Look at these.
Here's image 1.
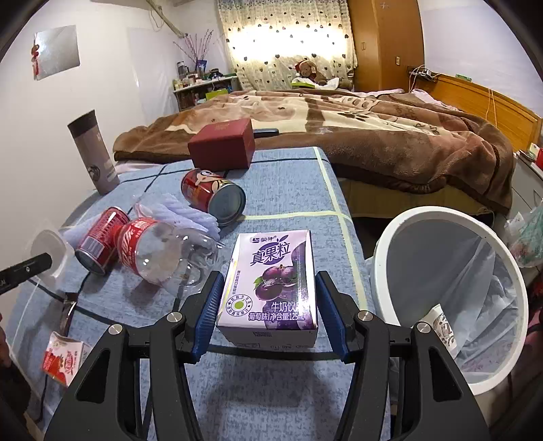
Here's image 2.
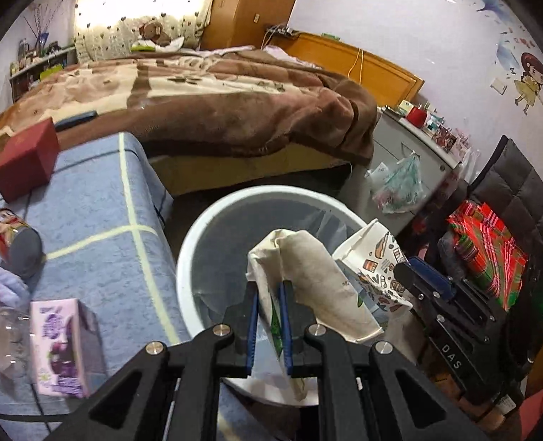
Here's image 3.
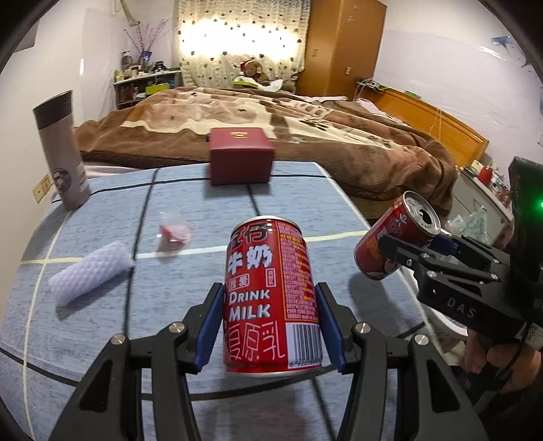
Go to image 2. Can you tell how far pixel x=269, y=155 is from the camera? Roughly 67 centimeters.
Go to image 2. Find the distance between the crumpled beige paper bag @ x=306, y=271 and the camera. Looks like 11 centimeters.
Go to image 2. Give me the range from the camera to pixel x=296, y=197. Close to 27 centimeters.
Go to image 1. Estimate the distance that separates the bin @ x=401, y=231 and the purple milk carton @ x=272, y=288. I get 19 centimeters.
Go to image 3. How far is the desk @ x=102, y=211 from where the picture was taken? I'd say 25 centimeters.
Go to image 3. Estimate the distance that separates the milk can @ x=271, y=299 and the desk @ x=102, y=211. Approximately 31 centimeters.
